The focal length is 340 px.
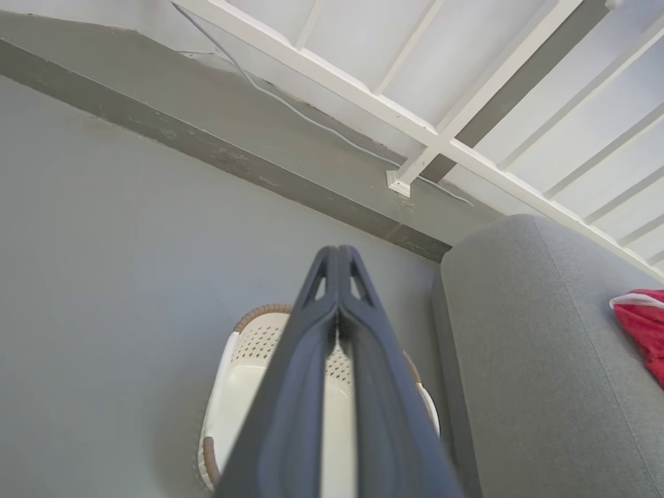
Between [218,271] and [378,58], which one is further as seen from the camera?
[378,58]

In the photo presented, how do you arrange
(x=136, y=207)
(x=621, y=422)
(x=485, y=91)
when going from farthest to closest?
(x=485, y=91), (x=136, y=207), (x=621, y=422)

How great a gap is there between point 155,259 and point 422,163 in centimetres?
65.4

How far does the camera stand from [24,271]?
0.437 m

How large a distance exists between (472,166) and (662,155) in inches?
22.64

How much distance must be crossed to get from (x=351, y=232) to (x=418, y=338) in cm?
28.7

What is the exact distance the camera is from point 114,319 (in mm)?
467

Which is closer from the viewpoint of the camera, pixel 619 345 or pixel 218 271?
pixel 619 345

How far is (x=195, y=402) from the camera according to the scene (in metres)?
0.462

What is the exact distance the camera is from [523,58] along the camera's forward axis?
659 millimetres

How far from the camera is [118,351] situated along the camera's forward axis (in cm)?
44.8

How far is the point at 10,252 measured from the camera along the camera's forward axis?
1.442ft

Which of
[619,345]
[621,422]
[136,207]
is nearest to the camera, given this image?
[621,422]

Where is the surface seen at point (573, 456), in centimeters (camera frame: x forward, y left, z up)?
(40.9, -29.4, -25.4)

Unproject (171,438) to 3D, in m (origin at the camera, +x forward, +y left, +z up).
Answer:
(0.427, 0.204, -0.243)

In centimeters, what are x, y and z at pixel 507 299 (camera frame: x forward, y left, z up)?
(56.8, -29.3, -8.5)

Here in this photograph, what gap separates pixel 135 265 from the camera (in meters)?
0.522

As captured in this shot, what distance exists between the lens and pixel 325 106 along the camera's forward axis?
985 millimetres

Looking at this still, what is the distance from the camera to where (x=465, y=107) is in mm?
740

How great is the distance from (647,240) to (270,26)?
125.9cm

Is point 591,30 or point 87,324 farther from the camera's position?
point 591,30

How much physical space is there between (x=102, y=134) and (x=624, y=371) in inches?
36.33

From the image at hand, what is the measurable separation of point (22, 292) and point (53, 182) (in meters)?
0.198
